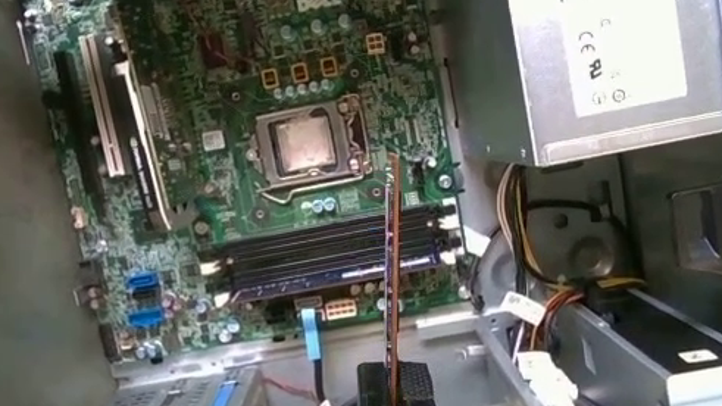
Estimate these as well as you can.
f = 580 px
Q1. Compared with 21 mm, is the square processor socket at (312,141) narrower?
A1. no

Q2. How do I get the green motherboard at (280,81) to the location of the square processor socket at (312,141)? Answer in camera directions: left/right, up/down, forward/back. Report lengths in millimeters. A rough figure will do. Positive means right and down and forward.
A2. +20, +37, -1

